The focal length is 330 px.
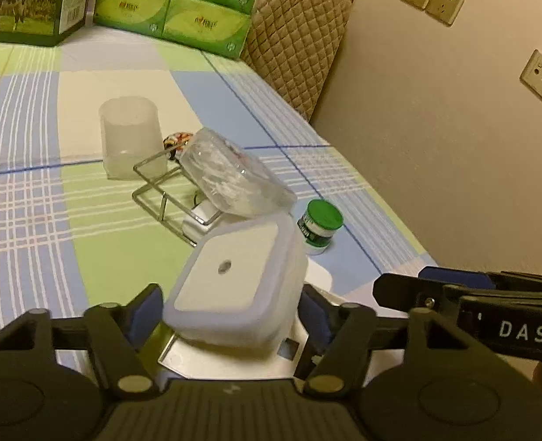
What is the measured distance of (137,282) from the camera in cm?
18.3

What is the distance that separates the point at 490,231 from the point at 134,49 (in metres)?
0.81

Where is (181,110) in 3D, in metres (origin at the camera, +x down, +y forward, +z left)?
(-0.119, 0.331, 0.095)

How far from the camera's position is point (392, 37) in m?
0.74

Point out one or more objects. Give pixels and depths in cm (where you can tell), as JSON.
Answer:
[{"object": "square white plastic night-light", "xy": [235, 286]}, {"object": "flat metal plate", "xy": [187, 356], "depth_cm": 16.2}]

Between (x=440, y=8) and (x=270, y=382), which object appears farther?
(x=440, y=8)

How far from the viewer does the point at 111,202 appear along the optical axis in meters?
0.21

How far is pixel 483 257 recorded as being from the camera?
0.68 meters

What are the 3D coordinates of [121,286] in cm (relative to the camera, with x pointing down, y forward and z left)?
(4.0, 17.7, 8.8)

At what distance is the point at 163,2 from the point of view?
406 millimetres

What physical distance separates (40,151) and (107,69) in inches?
7.11

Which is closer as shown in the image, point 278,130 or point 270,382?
point 270,382

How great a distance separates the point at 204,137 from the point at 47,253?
0.414 ft

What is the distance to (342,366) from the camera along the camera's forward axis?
0.07 m

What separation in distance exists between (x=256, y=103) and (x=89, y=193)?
26.4cm

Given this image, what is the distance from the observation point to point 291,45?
721 mm

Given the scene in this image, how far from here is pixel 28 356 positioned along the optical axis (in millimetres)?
55

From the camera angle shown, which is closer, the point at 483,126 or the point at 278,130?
the point at 278,130
